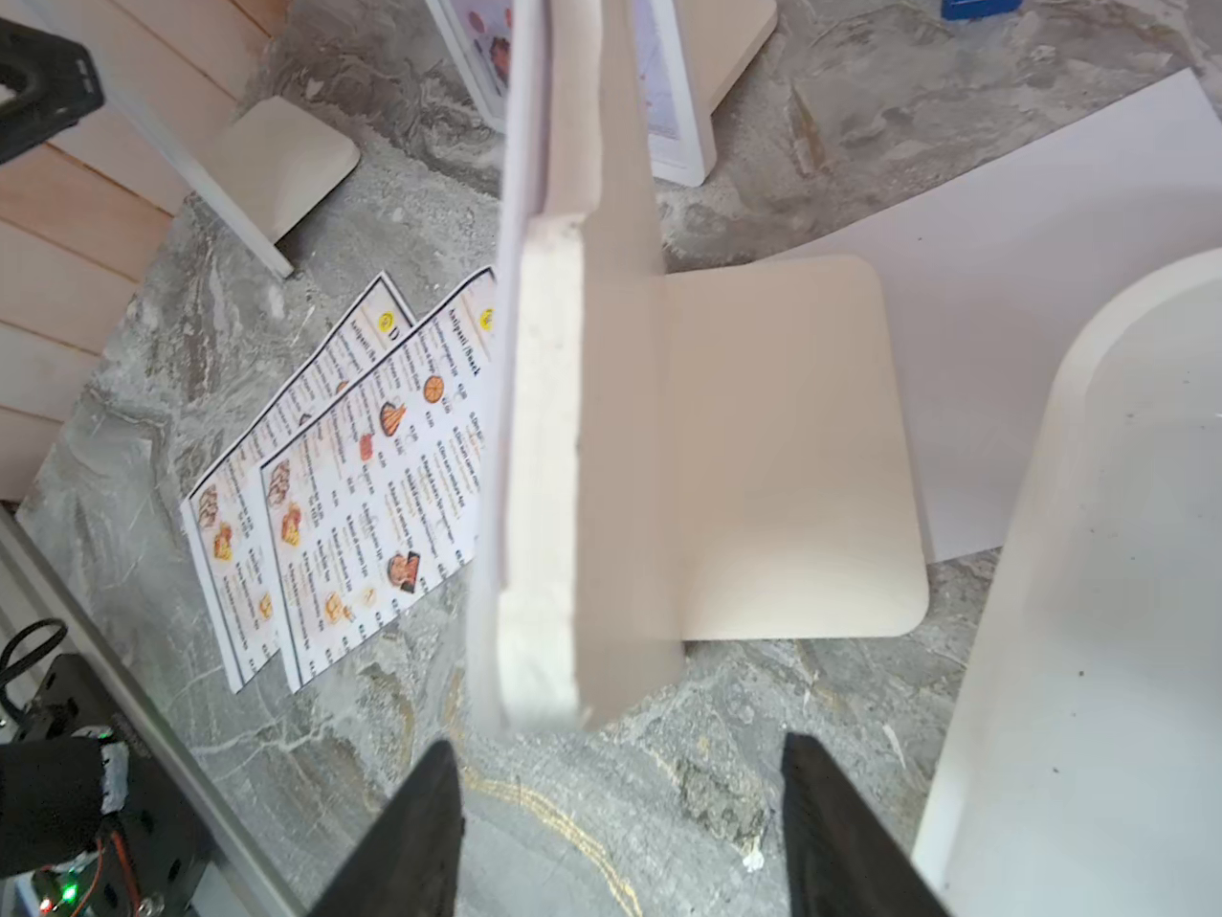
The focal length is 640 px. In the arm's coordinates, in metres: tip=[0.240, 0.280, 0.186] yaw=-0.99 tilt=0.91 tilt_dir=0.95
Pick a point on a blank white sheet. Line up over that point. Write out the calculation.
Blank white sheet: at (1036, 222)
Going straight down, the gripper lands at: (826, 713)
Error right in the picture ≈ 0.101 m
Error up in the picture ≈ 0.173 m
Picture right, in the arm's axes = (cos(yaw), sin(yaw)) = (cos(-0.99), sin(-0.99)) = (0.549, -0.836)
Picture up, in the arm's axes = (-sin(yaw), cos(yaw)) = (0.836, 0.549)
Move = error right · picture right + error up · picture up = 0.101 · (0.549, -0.836) + 0.173 · (0.836, 0.549) = (0.200, 0.011) m
Goal = tip + move = (0.240, 0.280) + (0.200, 0.011) = (0.440, 0.291) m
Length of the move = √(0.200² + 0.011²) = 0.200 m
Already lined up (within 0.02 m)? 0.200 ≥ 0.02, so no
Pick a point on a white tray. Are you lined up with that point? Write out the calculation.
White tray: at (1036, 489)
Going straight down, the gripper lands at: (826, 713)
Error right in the picture ≈ 0.073 m
Error up in the picture ≈ 0.056 m
Picture right, in the arm's axes = (cos(yaw), sin(yaw)) = (cos(-0.99), sin(-0.99)) = (0.549, -0.836)
Picture up, in the arm's axes = (-sin(yaw), cos(yaw)) = (0.836, 0.549)
Move = error right · picture right + error up · picture up = 0.073 · (0.549, -0.836) + 0.056 · (0.836, 0.549) = (0.087, -0.030) m
Goal = tip + move = (0.240, 0.280) + (0.087, -0.030) = (0.327, 0.250) m
Length of the move = √(0.087² + (-0.030)²) = 0.092 m
Lined up (within 0.02 m)? 0.092 ≥ 0.02, so no
